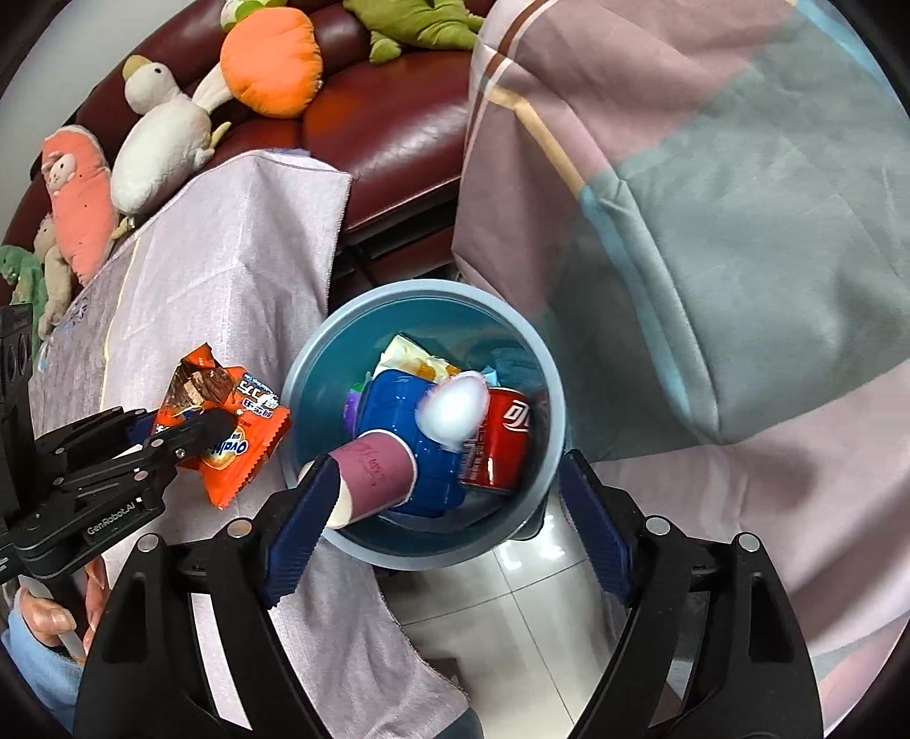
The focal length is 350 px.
Toward the maroon paper cup at <372, 472>, the bin at <424, 295> must move in the image in this vertical direction: down.
The vertical direction in the picture that takes the bin at <424, 295> to the red soda can at <503, 437> is down.
Looking at the image, the white egg-shaped cup at <452, 406> is positioned relative to the bin at <424, 295> in this vertical direction: down.
In image terms, the vertical direction the bin at <424, 295> must move to reach the blue tub at <392, 415> is down.
